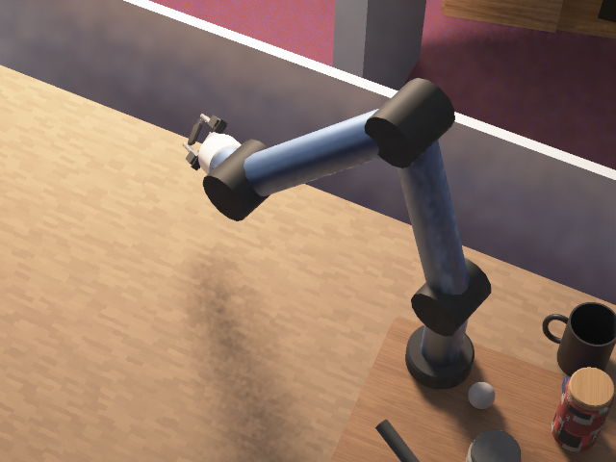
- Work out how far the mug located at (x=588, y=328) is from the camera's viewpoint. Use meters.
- Roughly 2.09 m.
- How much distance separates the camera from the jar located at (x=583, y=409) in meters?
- Roughly 1.89 m.
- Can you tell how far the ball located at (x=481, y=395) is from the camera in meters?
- Roughly 2.01 m.
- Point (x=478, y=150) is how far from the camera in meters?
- Roughly 2.24 m.
